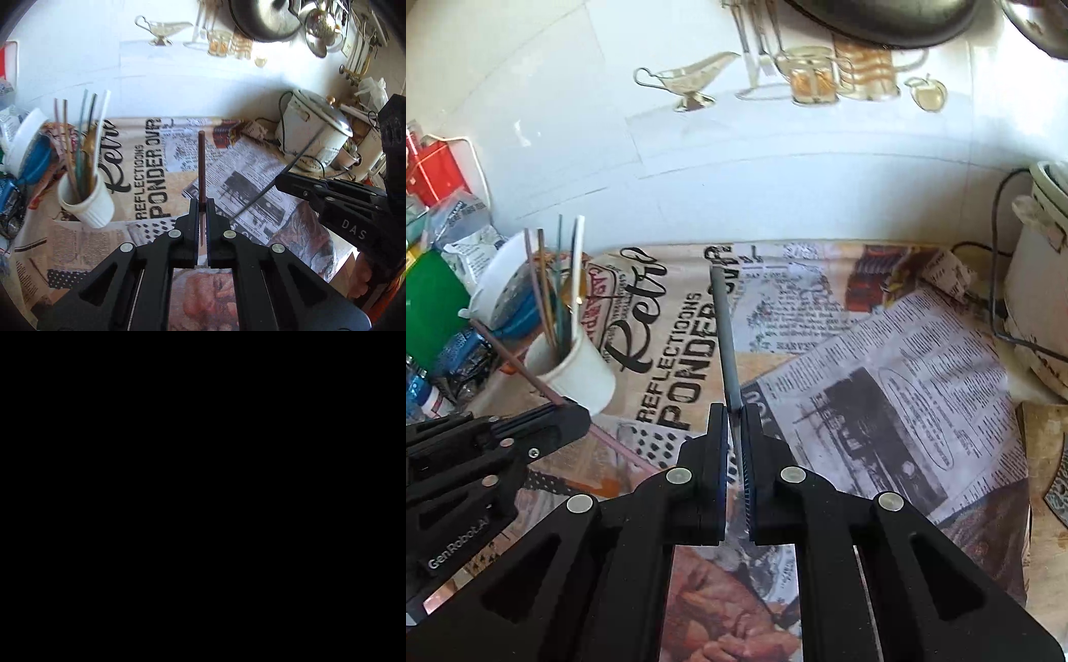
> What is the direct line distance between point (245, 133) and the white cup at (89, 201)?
They're about 0.486 metres apart.
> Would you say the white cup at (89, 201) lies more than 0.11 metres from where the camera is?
Yes
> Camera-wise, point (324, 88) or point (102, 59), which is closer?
Point (102, 59) is closer.
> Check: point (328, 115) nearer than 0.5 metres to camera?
Yes
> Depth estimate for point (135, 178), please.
About 0.331 metres.
